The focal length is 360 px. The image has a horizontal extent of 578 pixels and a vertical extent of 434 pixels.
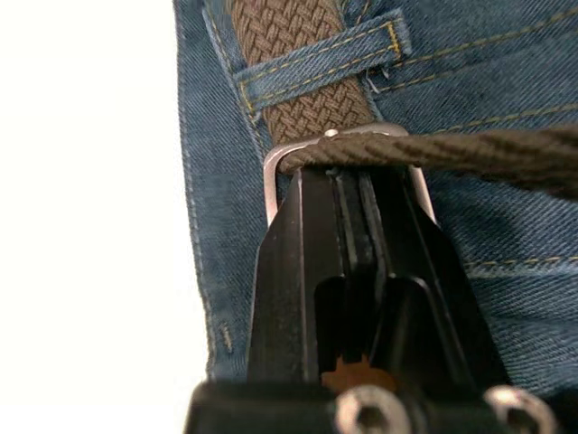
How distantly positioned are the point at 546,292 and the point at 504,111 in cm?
4.6

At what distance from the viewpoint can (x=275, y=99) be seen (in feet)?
0.337

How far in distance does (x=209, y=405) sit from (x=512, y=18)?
0.115m

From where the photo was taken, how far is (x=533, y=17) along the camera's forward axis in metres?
0.092

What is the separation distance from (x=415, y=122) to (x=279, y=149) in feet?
0.130

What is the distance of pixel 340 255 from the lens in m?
0.058

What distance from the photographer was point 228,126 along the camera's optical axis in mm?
111

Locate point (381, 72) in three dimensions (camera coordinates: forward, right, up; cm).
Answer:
(10.0, 2.6, 4.0)

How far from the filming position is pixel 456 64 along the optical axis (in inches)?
3.84

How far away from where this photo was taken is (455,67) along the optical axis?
9.7 cm

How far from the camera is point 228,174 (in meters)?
0.109

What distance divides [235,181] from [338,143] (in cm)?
4.5

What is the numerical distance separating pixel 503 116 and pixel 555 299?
47 mm

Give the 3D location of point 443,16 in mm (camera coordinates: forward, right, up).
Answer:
(98, 43, 55)

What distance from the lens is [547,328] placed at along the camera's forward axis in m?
0.081

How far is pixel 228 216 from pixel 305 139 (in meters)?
0.032

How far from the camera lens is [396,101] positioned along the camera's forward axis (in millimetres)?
99

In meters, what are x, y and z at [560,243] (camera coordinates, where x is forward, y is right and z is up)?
(0.080, 0.062, -0.007)
